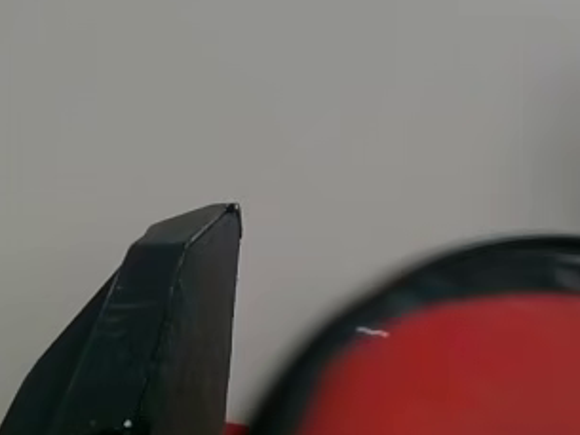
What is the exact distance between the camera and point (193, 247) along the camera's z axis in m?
0.082

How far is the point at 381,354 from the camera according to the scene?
21.9 centimetres

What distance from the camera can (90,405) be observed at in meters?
0.065

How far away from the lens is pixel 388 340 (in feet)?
0.725

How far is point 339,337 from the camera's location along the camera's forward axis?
0.738 feet

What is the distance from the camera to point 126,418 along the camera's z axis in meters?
0.064
